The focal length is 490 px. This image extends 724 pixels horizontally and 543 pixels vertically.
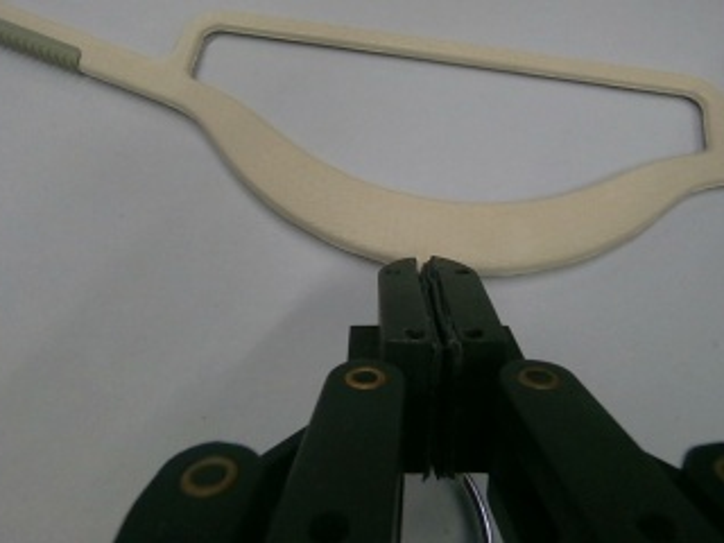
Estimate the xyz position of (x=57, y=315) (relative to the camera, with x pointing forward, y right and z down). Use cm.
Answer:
(11.2, -6.9, 1.0)

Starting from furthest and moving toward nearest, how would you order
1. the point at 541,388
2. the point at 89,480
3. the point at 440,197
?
the point at 440,197 > the point at 89,480 > the point at 541,388

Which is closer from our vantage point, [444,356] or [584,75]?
[444,356]

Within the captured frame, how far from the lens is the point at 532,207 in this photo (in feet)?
0.398

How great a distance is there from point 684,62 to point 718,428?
0.338 feet

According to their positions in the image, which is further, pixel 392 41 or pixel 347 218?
pixel 392 41

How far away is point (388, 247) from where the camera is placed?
4.29 inches

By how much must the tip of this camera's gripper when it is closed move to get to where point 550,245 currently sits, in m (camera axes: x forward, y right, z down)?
(0.004, 0.033, -0.014)

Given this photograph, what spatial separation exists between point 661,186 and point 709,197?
0.014 meters

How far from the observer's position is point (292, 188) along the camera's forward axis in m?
0.122

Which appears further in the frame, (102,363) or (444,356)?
(102,363)

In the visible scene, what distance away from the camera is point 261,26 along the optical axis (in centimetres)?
14.2

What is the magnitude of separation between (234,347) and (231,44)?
88 mm

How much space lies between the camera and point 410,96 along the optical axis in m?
0.135

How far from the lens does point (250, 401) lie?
4.17 inches

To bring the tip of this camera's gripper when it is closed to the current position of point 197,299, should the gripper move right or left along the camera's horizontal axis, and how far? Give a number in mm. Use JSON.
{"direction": "left", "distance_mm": 50}

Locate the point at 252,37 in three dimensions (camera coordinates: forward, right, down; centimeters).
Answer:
(14.2, -3.1, -6.7)

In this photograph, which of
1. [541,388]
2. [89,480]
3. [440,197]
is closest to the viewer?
[541,388]

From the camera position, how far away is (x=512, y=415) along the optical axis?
6.0cm

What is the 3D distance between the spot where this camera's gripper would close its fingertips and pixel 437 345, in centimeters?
3.9

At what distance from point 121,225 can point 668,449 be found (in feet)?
0.442

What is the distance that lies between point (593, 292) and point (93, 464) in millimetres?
116

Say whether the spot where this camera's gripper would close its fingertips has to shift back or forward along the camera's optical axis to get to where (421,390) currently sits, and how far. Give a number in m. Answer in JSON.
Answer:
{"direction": "back", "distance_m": 0.040}

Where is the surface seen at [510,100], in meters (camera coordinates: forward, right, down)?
(0.135, 0.041, -0.047)

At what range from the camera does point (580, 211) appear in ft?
0.397

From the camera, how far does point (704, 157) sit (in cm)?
12.6

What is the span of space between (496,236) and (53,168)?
11.2cm
